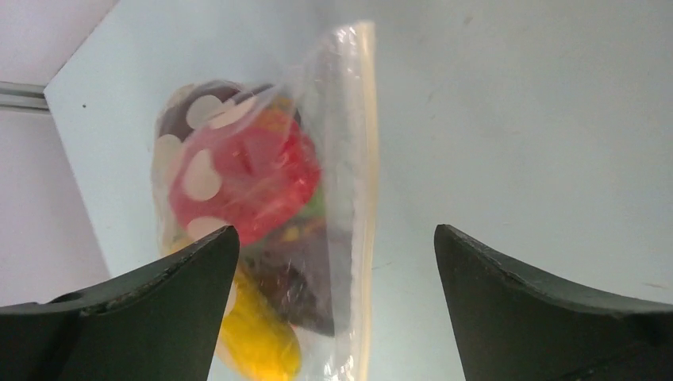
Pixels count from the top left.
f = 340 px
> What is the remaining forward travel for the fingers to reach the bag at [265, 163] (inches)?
Approx. 2.7in
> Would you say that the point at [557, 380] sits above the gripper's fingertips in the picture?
No
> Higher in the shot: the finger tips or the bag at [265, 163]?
The bag at [265, 163]
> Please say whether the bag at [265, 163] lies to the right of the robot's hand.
No
